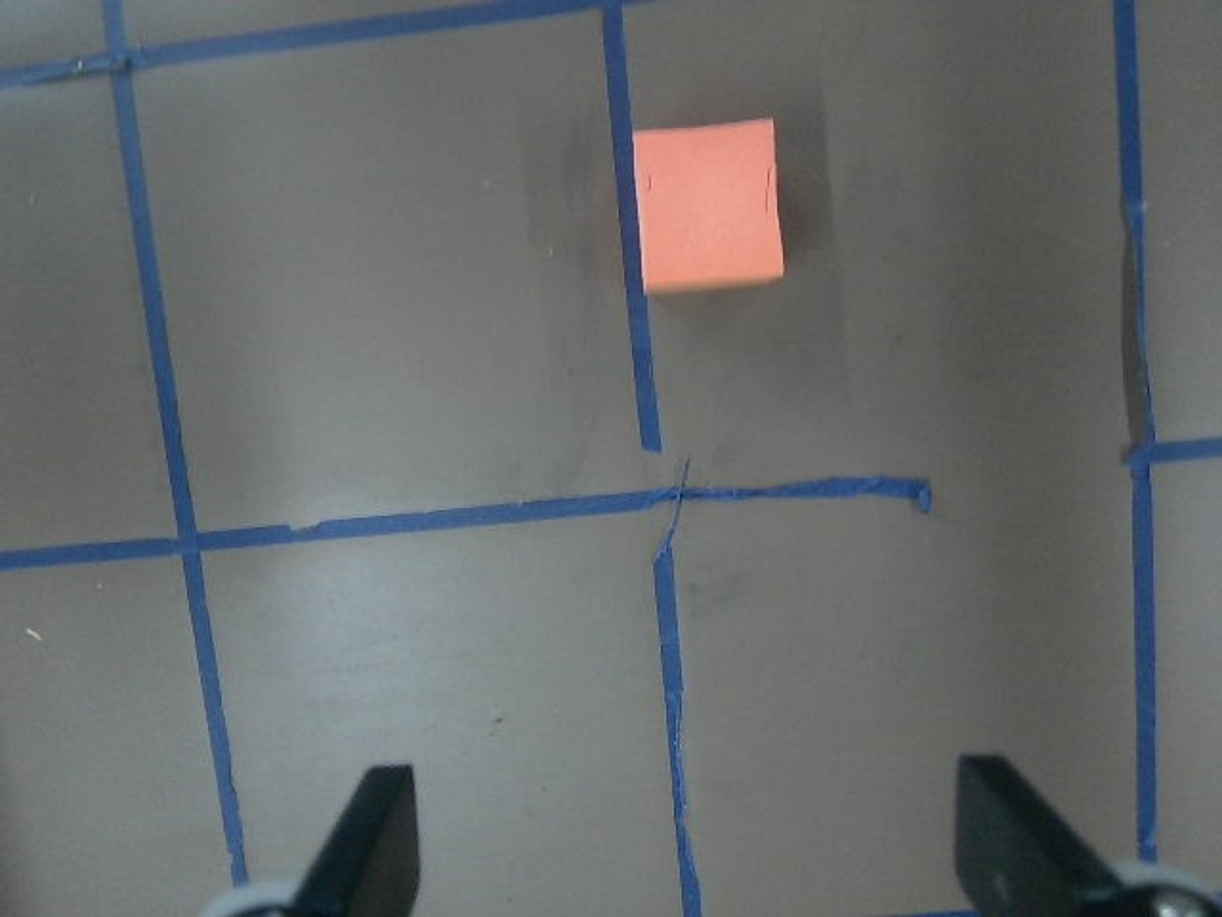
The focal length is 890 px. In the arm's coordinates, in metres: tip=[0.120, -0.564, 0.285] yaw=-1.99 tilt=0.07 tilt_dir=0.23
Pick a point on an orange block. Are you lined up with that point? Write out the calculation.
Orange block: pixel (707, 180)
Where the gripper would land: (667, 544)
Error right in the picture ≈ 0.019 m
Error up in the picture ≈ 0.165 m
Picture right, in the arm's axes = (cos(yaw), sin(yaw)) = (cos(-1.99), sin(-1.99)) = (-0.407, -0.913)
Picture up, in the arm's axes = (-sin(yaw), cos(yaw)) = (0.913, -0.407)
Move = error right · picture right + error up · picture up = 0.019 · (-0.407, -0.913) + 0.165 · (0.913, -0.407) = (0.143, -0.085) m
Target = tip + move = (0.120, -0.564) + (0.143, -0.085) = (0.263, -0.649) m
Length of the move = √(0.143² + (-0.085)²) = 0.166 m
Lined up (within 0.02 m)? 0.166 ≥ 0.02, so no
